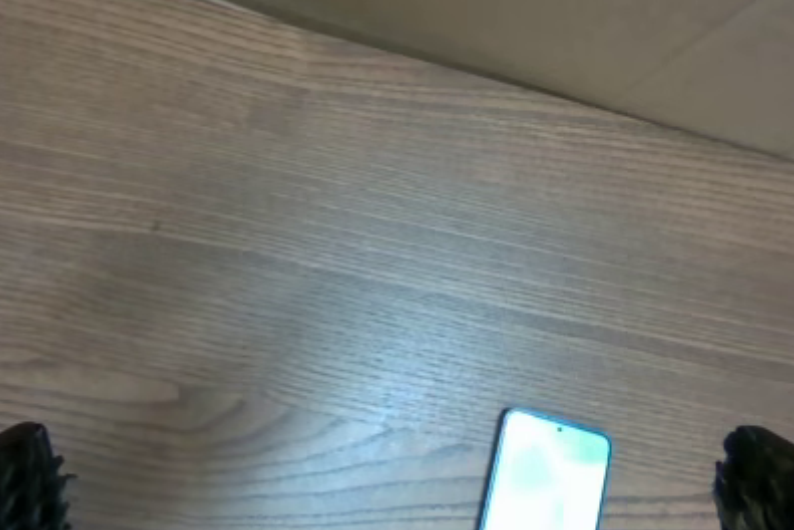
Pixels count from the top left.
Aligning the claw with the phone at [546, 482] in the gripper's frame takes 11.1 cm right and 25.1 cm down.
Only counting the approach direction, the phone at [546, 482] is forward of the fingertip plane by 22.9 cm.
